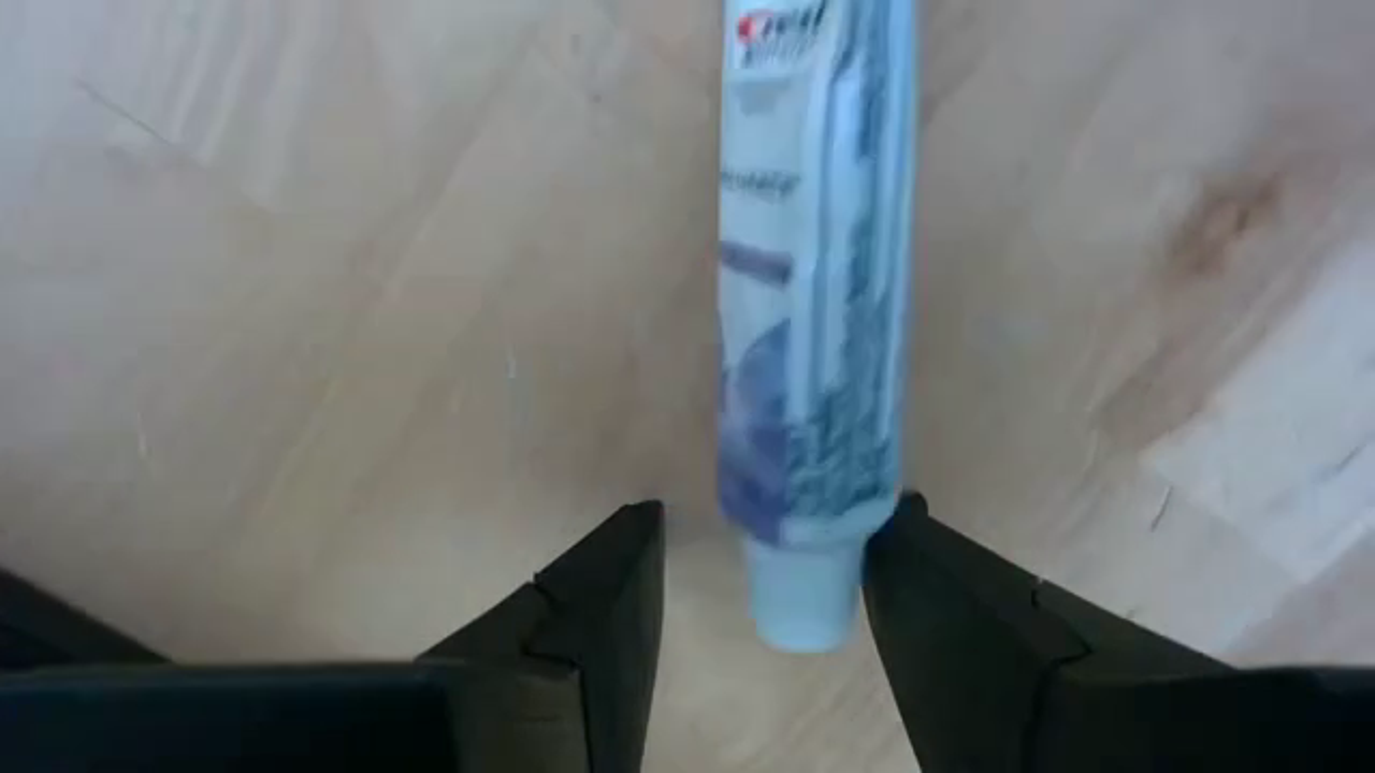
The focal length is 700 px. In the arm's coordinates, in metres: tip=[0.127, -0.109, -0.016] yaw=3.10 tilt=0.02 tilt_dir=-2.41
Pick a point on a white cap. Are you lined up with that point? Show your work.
White cap: at (804, 580)
Where the gripper would land: (757, 515)
Error right in the image ≈ 0.004 m
Error up in the image ≈ 0.004 m
Image right, in the arm's axes = (cos(yaw), sin(yaw)) = (cos(3.10), sin(3.10)) = (-0.999, 0.042)
Image up, in the arm's axes = (-sin(yaw), cos(yaw)) = (-0.042, -0.999)
Move = error right · image right + error up · image up = 0.004 · (-0.999, 0.042) + 0.004 · (-0.042, -0.999) = (-0.004, -0.004) m
New position = tip + move = (0.127, -0.109) + (-0.004, -0.004) = (0.123, -0.113) m
Distance to move = √((-0.004)² + (-0.004)²) = 0.006 m
Lined up (within 0.02 m)? 0.006 < 0.02, so yes
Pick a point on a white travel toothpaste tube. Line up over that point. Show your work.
White travel toothpaste tube: at (819, 76)
Where the gripper would land: (757, 515)
Error right in the image ≈ 0.002 m
Error up in the image ≈ 0.061 m
Image right, in the arm's axes = (cos(yaw), sin(yaw)) = (cos(3.10), sin(3.10)) = (-0.999, 0.042)
Image up, in the arm's axes = (-sin(yaw), cos(yaw)) = (-0.042, -0.999)
Move = error right · image right + error up · image up = 0.002 · (-0.999, 0.042) + 0.061 · (-0.042, -0.999) = (-0.005, -0.061) m
New position = tip + move = (0.127, -0.109) + (-0.005, -0.061) = (0.122, -0.170) m
Distance to move = √((-0.005)² + (-0.061)²) = 0.061 m
Lined up already (within 0.02 m)? 0.061 ≥ 0.02, so no
